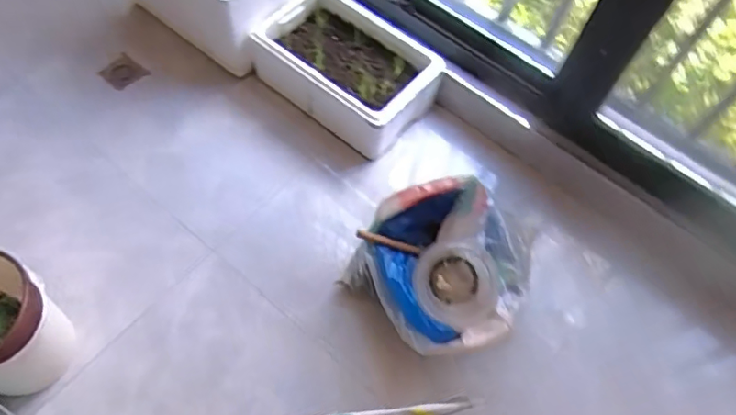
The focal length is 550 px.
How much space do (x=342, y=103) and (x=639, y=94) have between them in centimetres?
74.2

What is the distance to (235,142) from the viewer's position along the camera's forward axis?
1487mm

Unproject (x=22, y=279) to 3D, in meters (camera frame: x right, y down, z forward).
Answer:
(-0.641, 0.134, 1.019)

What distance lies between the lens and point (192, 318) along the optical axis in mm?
1249

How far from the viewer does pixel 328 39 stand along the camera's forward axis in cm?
155.1

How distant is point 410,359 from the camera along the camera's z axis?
47.87 inches

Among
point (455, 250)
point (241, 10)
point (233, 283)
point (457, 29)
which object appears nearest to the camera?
point (455, 250)

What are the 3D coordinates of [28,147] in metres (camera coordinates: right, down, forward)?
(-0.882, -0.156, 1.429)

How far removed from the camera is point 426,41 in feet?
5.425

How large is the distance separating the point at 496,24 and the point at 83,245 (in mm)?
1224

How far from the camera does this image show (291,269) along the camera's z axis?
1308 mm

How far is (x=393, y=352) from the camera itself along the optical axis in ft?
4.045

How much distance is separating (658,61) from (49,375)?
1507mm

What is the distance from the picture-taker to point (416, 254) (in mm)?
1208

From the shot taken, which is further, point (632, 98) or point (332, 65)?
point (332, 65)

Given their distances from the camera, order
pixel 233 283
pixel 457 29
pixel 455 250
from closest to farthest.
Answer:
pixel 455 250 < pixel 233 283 < pixel 457 29

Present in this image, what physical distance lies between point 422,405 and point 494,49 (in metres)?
1.011

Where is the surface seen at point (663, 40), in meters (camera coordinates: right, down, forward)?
(0.633, -0.358, 1.179)

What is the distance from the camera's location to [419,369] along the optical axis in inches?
47.38

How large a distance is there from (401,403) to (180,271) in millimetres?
593

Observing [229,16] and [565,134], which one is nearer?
[229,16]

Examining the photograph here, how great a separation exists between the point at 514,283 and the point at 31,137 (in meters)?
1.288
